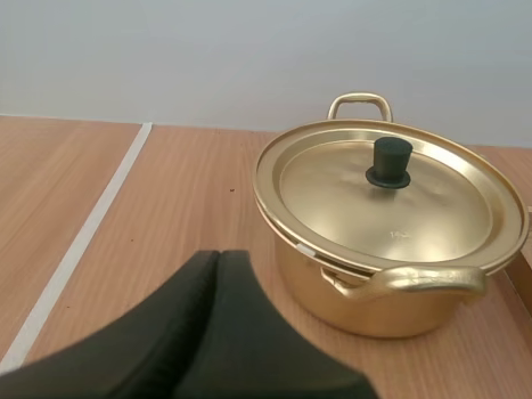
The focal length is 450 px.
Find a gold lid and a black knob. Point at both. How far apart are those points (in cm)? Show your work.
Gold lid: at (460, 216), depth ≈ 26.2 cm
Black knob: at (392, 151), depth ≈ 26.7 cm
Difference across the image ≈ 5.5 cm
Depth difference = 26.7 − 26.2 = 0.5 cm
Total distance = √(difference across the image² + depth difference²) = √(5.5² + 0.5²) = 5.5 cm
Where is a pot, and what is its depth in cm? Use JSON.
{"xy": [392, 221], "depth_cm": 25.3}
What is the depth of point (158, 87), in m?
0.470
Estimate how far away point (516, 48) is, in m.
0.433
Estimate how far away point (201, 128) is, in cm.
49.3
